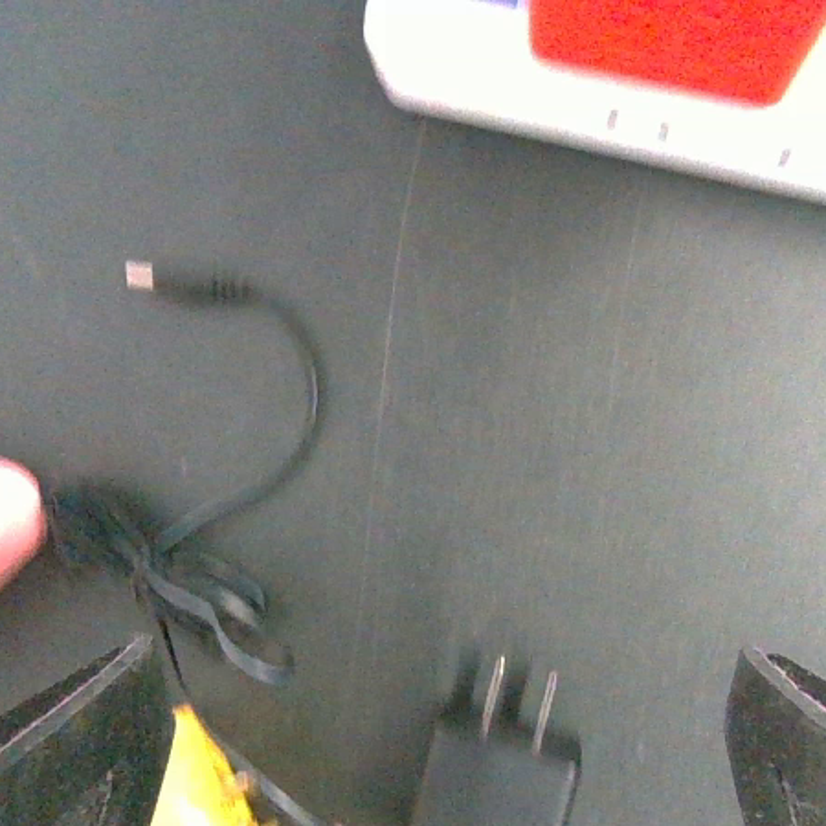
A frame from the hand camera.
On the wrist cam picture, the black adapter is away from where the fingers aim, vertically, by 6 centimetres down.
In the pointing direction, the distance still to close between the jaws and the black adapter is 4 centimetres.
Aligning the TCP with the black adapter requires a shift to the right.
